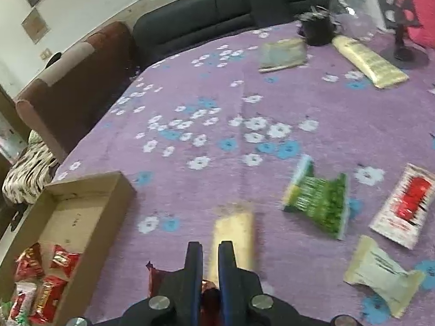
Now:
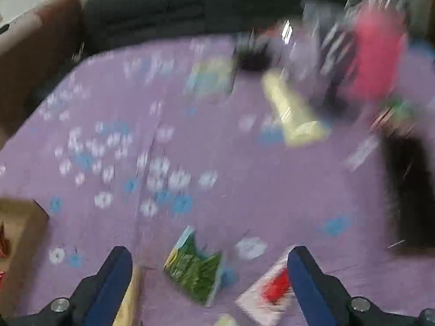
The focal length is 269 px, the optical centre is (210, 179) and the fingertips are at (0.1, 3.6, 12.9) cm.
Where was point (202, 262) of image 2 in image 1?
[329, 183]
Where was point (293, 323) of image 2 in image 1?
[432, 240]
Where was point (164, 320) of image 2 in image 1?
[291, 264]
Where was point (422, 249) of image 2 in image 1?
out of view
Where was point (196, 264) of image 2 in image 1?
[323, 186]
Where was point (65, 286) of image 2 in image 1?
[160, 255]
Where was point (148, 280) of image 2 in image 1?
[264, 227]
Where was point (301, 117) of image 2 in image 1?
[379, 64]
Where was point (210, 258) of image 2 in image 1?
[337, 179]
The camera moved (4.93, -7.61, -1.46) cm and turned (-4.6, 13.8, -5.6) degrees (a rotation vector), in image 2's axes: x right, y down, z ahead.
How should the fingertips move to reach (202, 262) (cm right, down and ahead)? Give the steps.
Same point in image 1: (329, 183)
Lens distortion: small
Corrected for the turn = (329, 183) rotated by (4.6, -13.8, 5.6) degrees = (258, 170)
Disparity in y = 170 − 262 = -92 px
Pixels from centre = 170 − 179 = -9 px
Depth = (focal length × move down − pixels from centre × move ahead) / disparity = (269 × (-7.61) − (-9) × (-1.46)) / (-92) = (-2047.09 − 13.14) / (-92) = -2060.23 / (-92) = 22.4 cm
Right of the camera ≈ -0.7 cm
Down from the camera ≈ 7.2 cm
From the fingertips = (right, down, depth) − fingertips = (-0.7, 7.2, 22.4) − (0.1, 3.6, 12.9) = (-0.8, 3.6, 9.5) cm
If I closed now, would that point be between the fingertips? no
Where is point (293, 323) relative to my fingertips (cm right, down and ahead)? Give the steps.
Same point in image 1: (432, 240)
Lens distortion: noticeable, but triangulation still works here
Corrected for the turn = (432, 240) rotated by (4.6, -13.8, 5.6) degrees = (333, 226)
Disparity in y = 226 − 323 = -97 px
Pixels from centre = 226 − 179 = 47 px
Depth = (focal length × move down − pixels from centre × move ahead) / disparity = (269 × (-7.61) − 47 × (-1.46)) / (-97) = (-2047.09 − (-68.62)) / (-97) = -1978.47 / (-97) = 20.4 cm
Right of the camera ≈ 7.3 cm
Down from the camera ≈ 12.7 cm
From the fingertips = (right, down, depth) − fingertips = (7.3, 12.7, 20.4) − (0.1, 3.6, 12.9) = (7.2, 9.1, 7.5) cm
If I closed now, would that point be between the fingertips? no
